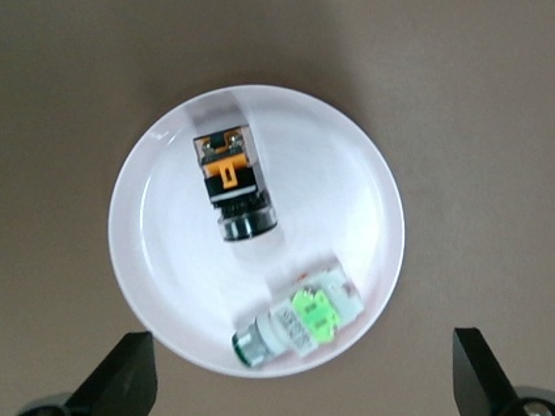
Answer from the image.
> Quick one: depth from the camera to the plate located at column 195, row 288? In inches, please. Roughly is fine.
13 inches
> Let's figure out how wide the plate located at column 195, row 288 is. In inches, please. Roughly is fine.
7 inches
